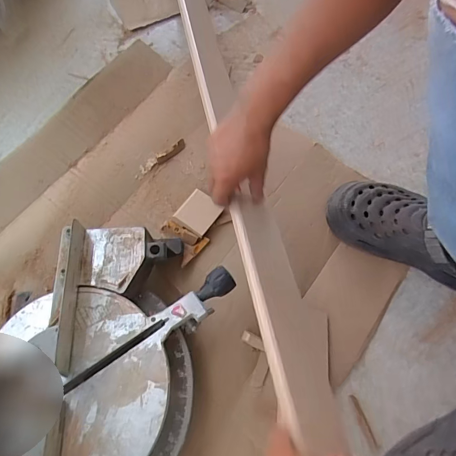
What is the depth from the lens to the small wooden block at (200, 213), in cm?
63.9
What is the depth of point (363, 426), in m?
0.50
